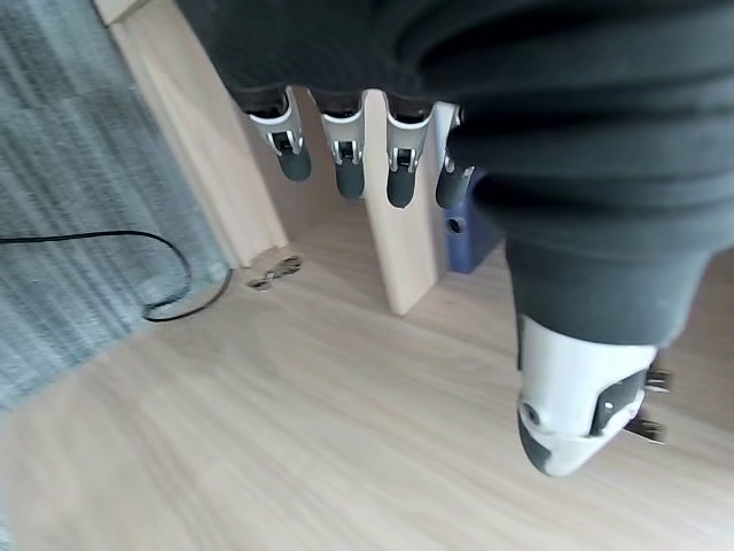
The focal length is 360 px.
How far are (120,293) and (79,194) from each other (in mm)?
167

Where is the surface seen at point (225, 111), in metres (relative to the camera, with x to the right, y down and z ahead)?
(-0.254, -0.313, 0.613)

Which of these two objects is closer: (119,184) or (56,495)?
(56,495)

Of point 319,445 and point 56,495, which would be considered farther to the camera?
point 56,495

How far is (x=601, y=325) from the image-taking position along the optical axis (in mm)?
66

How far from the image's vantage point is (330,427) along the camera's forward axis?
1.346ft

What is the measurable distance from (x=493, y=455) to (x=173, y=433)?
0.398m

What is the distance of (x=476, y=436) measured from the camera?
357 millimetres

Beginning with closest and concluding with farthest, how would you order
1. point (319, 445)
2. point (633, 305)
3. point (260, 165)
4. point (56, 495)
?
point (633, 305)
point (319, 445)
point (56, 495)
point (260, 165)

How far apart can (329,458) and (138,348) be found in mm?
445

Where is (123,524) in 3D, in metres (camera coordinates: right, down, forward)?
(-0.282, 0.256, 0.402)

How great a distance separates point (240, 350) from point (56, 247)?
12.40 inches

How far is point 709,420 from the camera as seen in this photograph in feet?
1.024

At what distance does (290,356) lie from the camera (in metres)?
0.503

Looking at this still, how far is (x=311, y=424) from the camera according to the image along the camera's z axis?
1.379ft

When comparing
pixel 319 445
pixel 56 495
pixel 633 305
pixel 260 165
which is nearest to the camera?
pixel 633 305

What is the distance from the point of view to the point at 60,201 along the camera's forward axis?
1.740 ft

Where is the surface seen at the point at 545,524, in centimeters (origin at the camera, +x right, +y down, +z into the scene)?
(13.9, 18.7, 29.5)

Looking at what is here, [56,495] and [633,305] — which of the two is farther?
[56,495]

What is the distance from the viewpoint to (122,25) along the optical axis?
517 mm

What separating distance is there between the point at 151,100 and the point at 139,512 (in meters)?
0.587

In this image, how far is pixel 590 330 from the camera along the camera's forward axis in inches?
2.67

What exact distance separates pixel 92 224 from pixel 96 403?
28.0 centimetres
